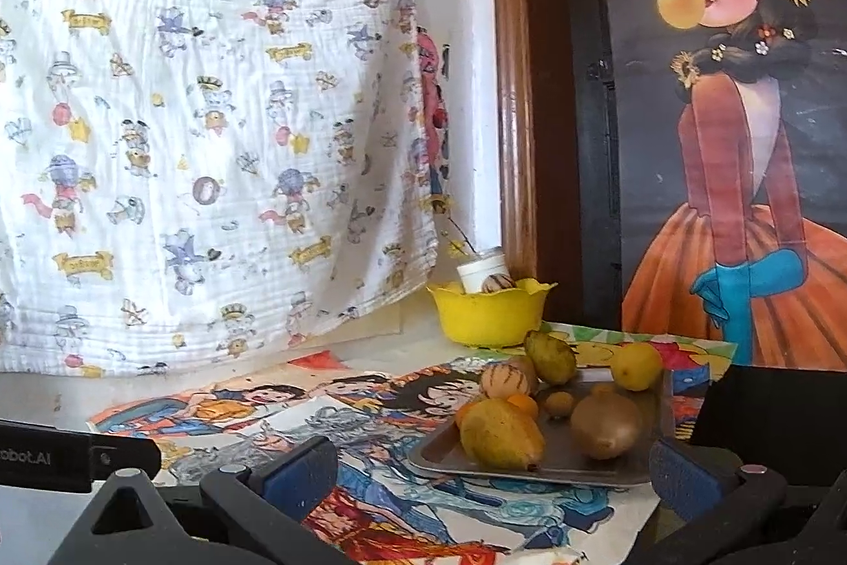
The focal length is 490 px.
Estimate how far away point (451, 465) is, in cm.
36.7
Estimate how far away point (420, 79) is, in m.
0.771
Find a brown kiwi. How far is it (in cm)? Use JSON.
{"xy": [604, 422], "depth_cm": 34.8}
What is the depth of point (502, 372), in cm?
47.8
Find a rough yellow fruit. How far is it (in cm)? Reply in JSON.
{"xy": [636, 364], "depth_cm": 49.7}
